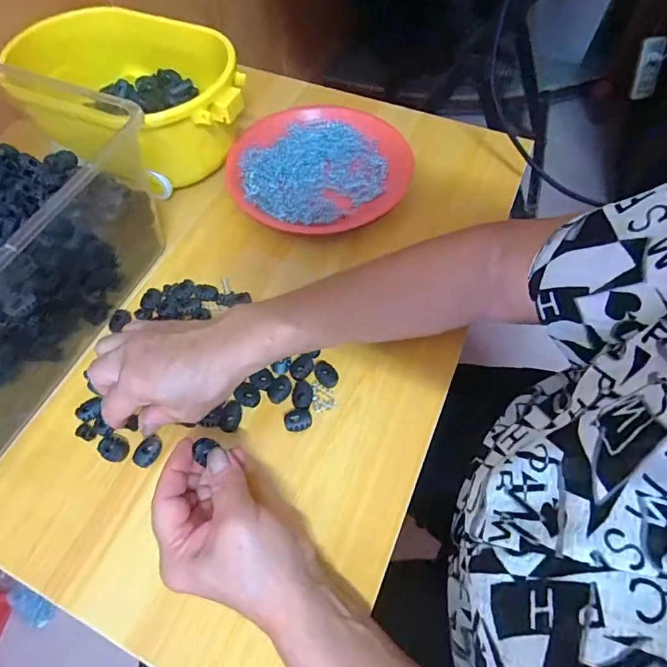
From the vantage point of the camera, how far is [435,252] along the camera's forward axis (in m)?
0.338

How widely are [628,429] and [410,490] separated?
15.9cm

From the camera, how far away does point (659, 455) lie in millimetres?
203

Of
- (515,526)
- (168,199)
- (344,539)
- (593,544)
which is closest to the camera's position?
(593,544)

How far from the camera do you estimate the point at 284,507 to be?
1.089 feet

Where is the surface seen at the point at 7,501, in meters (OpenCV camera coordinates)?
(-0.241, 0.124, 0.331)

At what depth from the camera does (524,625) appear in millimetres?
226

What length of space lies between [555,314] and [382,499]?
176 millimetres

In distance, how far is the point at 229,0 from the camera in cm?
98.6

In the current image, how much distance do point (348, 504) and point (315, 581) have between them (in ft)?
0.222

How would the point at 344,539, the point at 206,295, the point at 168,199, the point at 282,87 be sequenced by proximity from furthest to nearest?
the point at 282,87 > the point at 168,199 > the point at 206,295 > the point at 344,539

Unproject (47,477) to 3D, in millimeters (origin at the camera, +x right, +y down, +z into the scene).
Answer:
(-216, 109, 338)

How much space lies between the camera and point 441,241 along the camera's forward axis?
33.9cm

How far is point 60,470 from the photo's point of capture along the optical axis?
34.1 centimetres

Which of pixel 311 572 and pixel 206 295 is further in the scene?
pixel 206 295

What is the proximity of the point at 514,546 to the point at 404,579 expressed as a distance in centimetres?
20.9

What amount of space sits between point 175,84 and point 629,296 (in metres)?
0.508

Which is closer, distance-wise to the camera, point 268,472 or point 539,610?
point 539,610

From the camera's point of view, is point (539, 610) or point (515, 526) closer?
point (539, 610)

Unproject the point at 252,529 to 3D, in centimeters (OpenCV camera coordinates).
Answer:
(-4.6, 10.9, 25.5)

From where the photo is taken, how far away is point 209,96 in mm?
408

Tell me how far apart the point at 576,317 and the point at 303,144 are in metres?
0.348

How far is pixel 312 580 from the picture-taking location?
26.9 cm
